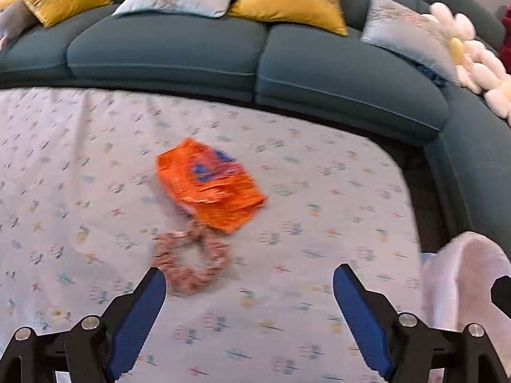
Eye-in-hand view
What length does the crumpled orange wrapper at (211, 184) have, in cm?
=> 12.8 cm
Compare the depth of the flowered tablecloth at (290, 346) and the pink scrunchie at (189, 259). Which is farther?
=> the pink scrunchie
